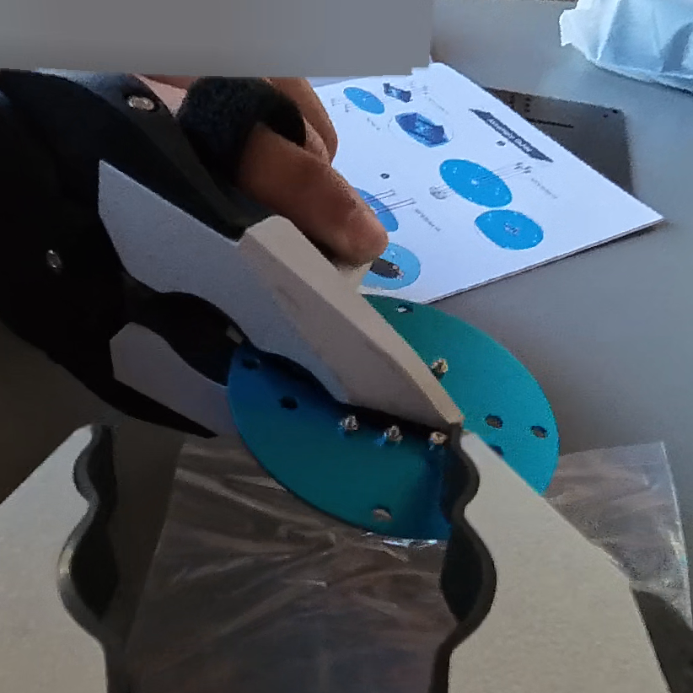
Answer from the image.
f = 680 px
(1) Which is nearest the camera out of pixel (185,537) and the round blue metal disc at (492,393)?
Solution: round blue metal disc at (492,393)
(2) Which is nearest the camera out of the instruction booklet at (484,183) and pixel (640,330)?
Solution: pixel (640,330)
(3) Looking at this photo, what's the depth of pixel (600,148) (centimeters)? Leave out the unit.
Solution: 47.3
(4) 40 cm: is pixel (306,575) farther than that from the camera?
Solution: no
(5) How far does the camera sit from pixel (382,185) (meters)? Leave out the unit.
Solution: 0.411
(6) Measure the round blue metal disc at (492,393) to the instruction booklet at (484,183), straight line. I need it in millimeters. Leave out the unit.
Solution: 272
